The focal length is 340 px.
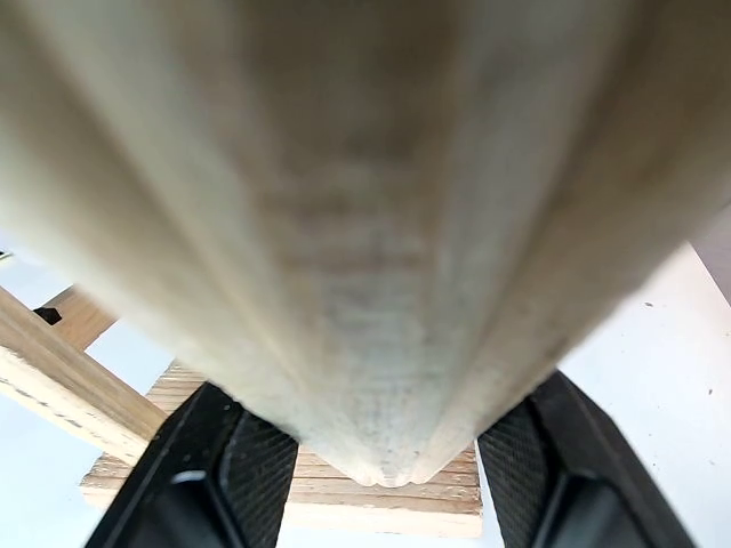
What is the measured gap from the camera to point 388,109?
36mm

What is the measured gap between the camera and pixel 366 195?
0.137 feet

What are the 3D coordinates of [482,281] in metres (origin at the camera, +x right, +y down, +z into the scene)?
(0.015, -0.002, 0.049)

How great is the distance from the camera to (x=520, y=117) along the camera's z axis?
0.037m

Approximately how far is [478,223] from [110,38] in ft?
0.143

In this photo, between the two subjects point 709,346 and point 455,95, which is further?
point 709,346

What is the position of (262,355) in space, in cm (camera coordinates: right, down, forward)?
(-1.9, 1.0, 5.8)

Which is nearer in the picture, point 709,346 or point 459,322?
point 459,322

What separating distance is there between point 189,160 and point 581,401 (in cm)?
7.1

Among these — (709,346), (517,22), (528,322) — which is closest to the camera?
(517,22)

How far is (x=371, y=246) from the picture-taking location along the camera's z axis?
45 mm

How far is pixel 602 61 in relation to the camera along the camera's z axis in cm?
3.6

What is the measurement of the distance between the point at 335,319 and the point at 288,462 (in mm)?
44

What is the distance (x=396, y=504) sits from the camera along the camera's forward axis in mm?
109

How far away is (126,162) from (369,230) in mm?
30

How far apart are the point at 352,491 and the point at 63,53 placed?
0.390ft

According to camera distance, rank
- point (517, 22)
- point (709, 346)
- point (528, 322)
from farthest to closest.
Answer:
point (709, 346) → point (528, 322) → point (517, 22)

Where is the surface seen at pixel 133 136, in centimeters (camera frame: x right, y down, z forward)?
(-2.8, -1.8, 3.9)

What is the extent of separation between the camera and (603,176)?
4.2 centimetres

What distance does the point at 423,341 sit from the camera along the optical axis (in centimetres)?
5.4

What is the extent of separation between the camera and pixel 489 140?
3.8 cm
